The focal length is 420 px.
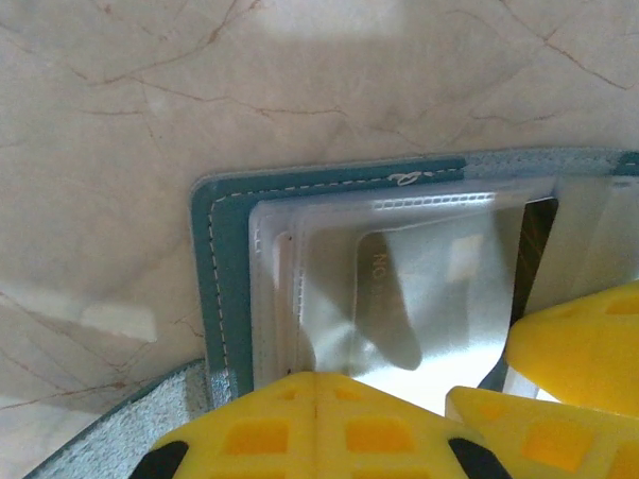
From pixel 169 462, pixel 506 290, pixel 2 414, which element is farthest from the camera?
pixel 506 290

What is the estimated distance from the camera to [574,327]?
101mm

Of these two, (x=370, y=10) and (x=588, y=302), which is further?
(x=588, y=302)

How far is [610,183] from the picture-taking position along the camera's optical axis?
0.338 ft

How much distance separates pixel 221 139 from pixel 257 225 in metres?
0.02

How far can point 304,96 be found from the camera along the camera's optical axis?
0.244ft

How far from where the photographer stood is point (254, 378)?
88 millimetres

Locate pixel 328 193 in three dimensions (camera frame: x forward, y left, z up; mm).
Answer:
(80, -2, 9)

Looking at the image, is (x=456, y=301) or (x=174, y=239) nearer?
(x=174, y=239)

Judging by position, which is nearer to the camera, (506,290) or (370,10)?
(370,10)

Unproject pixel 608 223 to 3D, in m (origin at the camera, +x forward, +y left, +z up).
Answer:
(0.108, -0.074, 0.004)

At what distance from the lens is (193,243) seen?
77mm

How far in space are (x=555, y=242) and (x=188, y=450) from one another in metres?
0.09

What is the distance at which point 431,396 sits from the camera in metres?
0.11

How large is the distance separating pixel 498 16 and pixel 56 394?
115mm

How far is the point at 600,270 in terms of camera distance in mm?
113

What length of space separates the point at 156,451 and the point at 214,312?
27 millimetres

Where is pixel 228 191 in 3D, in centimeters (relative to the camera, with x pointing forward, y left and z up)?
(7.4, 1.6, 0.9)

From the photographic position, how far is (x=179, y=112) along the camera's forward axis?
68mm

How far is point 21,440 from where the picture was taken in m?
0.08

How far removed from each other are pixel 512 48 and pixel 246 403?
87 millimetres

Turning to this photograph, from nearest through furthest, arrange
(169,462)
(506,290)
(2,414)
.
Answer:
(169,462) → (2,414) → (506,290)

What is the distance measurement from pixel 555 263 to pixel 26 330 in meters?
0.12
